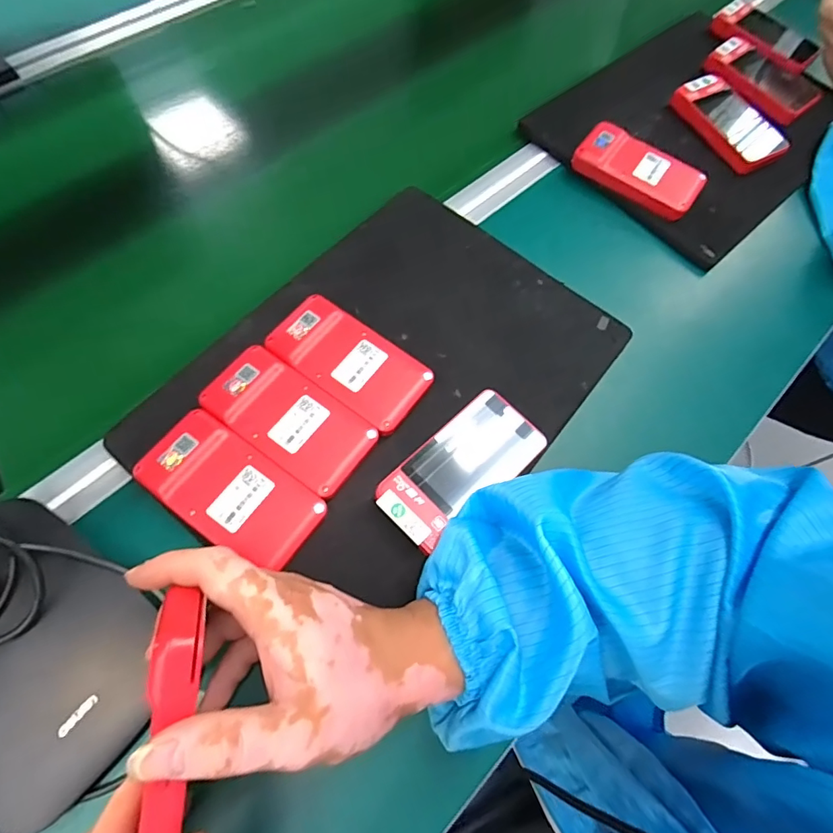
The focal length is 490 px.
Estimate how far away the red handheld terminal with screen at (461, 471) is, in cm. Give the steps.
Edges: (396, 526), (522, 415)
Physical size ≈ 11.8 cm
Size in the image = √((522 - 396)² + (526 - 415)²) = 168 px
Distance from the camera = focal length · physical size / size in the image = 490 · 11.8 / 168 = 34.4 cm
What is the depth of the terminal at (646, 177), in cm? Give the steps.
Edges: (582, 141), (694, 203)
Physical size ≈ 12.5 cm
Size in the image = √((694 - 582)² + (203 - 141)²) = 128 px
Distance from the camera = focal length · physical size / size in the image = 490 · 12.5 / 128 = 47.9 cm
